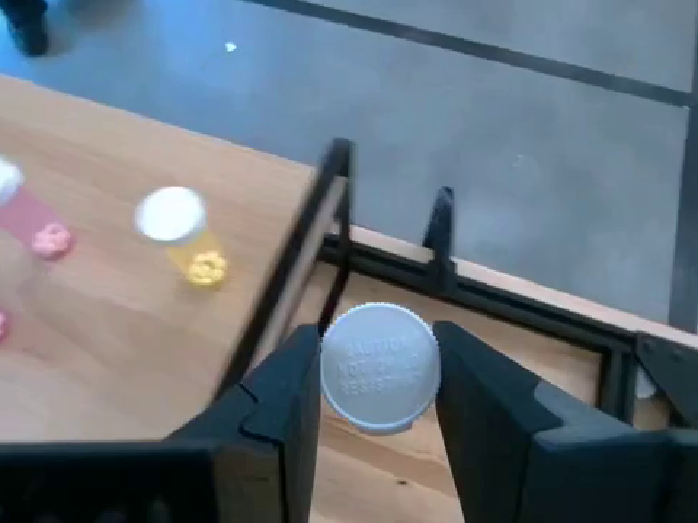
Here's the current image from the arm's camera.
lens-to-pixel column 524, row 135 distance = 155.7 centimeters
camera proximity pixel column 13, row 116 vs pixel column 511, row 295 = pixel column 13, row 116
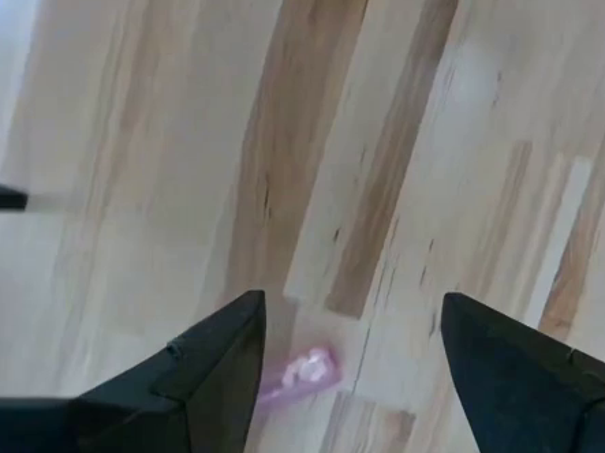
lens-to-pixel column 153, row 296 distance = 25.3 centimeters
